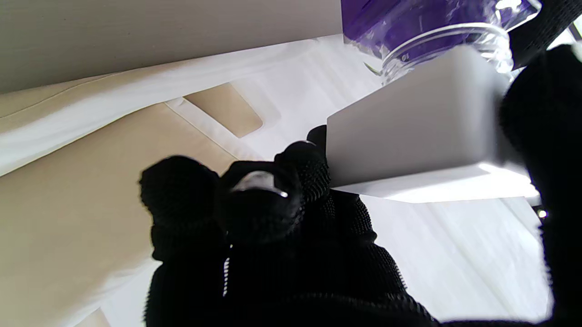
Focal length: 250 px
Comparing how far the spot at (315, 14) and the spot at (74, 92) are from the camera, the farther is the spot at (315, 14).
Comparing how far the spot at (89, 302) and the spot at (269, 39) are from the camera, the farther is the spot at (269, 39).
Comparing how far the spot at (101, 288) and the spot at (483, 150) are from the camera, the farther is the spot at (101, 288).
The photo places the spot at (182, 56) at a depth of 446 millimeters.
